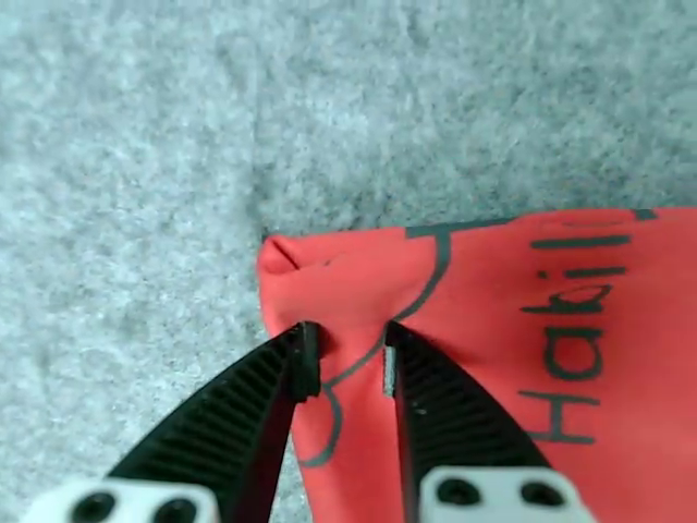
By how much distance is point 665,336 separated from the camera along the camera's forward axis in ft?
0.375

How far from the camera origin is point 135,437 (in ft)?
0.436

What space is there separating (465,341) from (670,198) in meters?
0.055

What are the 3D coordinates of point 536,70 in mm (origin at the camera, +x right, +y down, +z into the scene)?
(41, -37, 101)

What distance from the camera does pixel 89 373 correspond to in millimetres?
125

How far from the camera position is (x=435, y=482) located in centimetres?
7.4

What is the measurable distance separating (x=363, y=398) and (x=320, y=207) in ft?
0.163

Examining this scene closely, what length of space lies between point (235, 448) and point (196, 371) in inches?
1.76

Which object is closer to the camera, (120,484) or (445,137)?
(120,484)

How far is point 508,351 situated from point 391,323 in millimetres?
29

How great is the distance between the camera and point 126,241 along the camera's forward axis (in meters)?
0.113

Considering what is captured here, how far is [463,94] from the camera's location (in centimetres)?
10.2

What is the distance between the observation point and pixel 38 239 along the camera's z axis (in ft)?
0.371

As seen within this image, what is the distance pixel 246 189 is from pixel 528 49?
64 millimetres

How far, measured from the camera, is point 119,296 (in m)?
0.118

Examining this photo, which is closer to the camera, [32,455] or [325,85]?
[325,85]

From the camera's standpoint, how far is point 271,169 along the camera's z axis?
107 mm

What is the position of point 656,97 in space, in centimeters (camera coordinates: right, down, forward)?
(6.7, -3.3, 10.3)

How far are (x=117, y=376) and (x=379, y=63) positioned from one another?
0.320 ft

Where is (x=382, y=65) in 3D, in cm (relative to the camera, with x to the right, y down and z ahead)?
(1.0, -3.8, 10.0)

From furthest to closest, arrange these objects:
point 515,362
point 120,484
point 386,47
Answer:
1. point 515,362
2. point 386,47
3. point 120,484

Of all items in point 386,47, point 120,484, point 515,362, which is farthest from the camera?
point 515,362

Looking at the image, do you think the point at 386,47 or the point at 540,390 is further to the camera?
the point at 540,390
